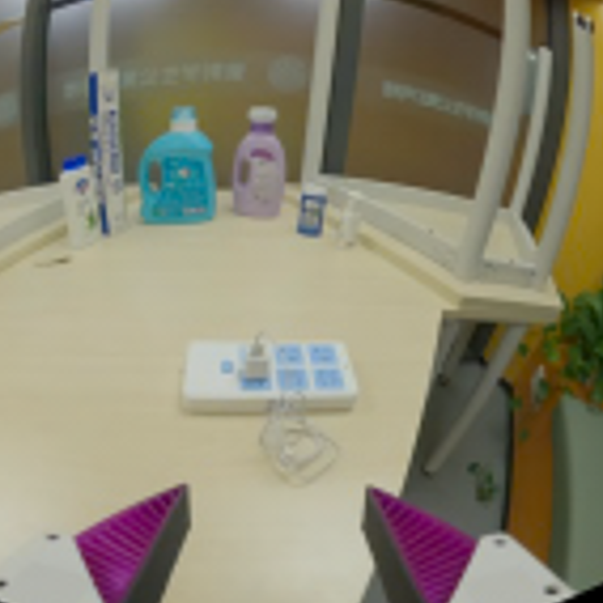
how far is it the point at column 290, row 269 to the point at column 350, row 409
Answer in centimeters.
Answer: 34.0 cm
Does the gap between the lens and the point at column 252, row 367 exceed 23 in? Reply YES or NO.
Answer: NO
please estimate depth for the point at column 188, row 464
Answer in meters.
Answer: 0.348 m
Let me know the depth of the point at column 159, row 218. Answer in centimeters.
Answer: 82.2 cm
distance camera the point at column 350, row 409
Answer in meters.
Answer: 0.438 m
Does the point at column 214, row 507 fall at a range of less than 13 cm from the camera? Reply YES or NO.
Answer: NO
